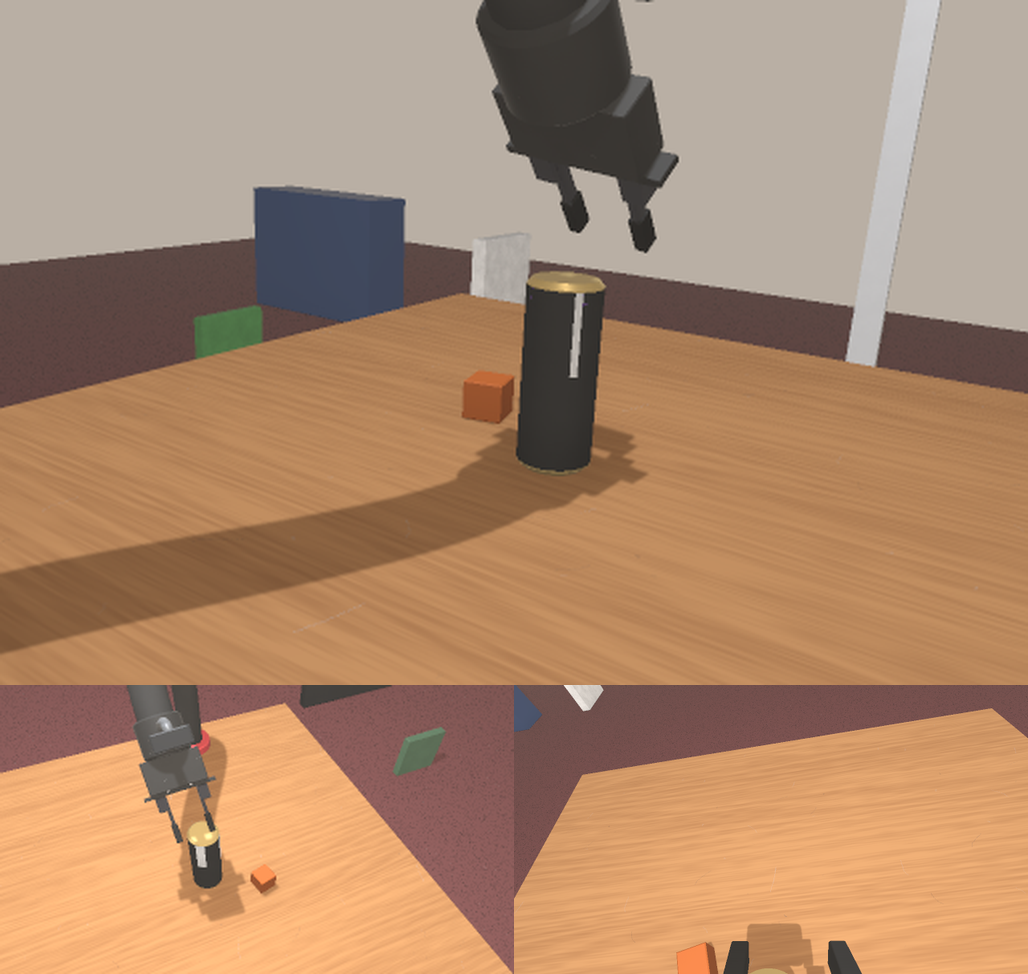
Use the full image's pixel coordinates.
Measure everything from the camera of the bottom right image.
Q: So which is further, the cube at (697, 959) or the surface at (713, 844)? Tell me briefly.
A: The surface at (713, 844), by depth.
Q: Is it the surface at (905, 835) or the surface at (853, 698) that's closer to the camera? Tell me briefly.
A: The surface at (905, 835), by the look of it.
Q: Is the separation between the surface at (594, 943) and the camera under 20 cm?
A: no
Q: how far away is the surface at (655, 718) from the surface at (853, 698)
Tell me briefly.
A: Around 153.3 cm, point to point.
Q: How far is the surface at (738, 902) from me, looking through this camera? Tell me briefly.
A: 32.5 cm.
Q: What's the depth to the surface at (797, 940)? Tell me briefly.
A: It's about 29.0 cm away.
Q: What's the distance from my viewpoint to the surface at (655, 718)? Tell me briefly.
A: 200.0 cm, roughly.
